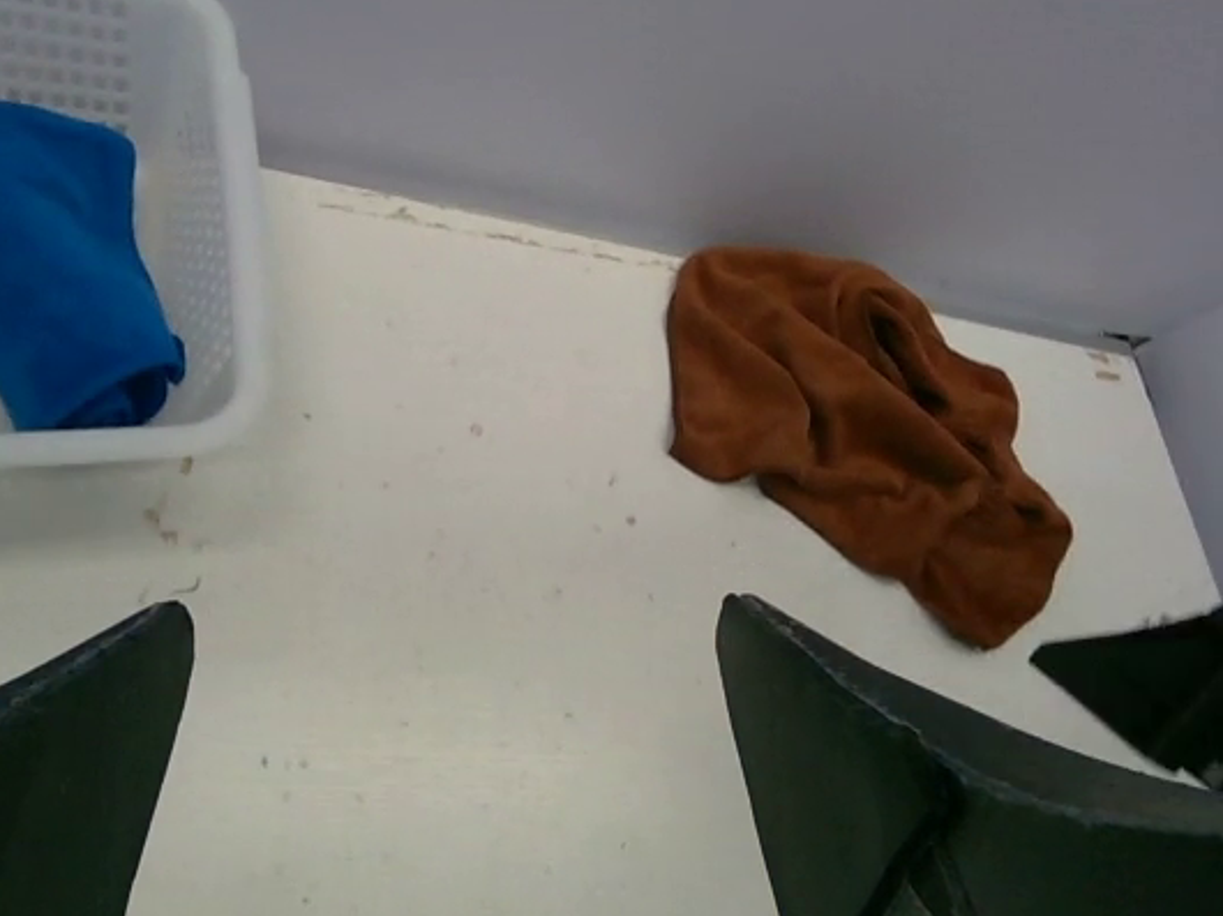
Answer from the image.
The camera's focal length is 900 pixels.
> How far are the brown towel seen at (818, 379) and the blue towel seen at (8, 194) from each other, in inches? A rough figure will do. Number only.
19
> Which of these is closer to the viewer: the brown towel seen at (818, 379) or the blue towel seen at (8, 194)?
blue towel
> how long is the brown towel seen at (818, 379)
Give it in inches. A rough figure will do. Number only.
13
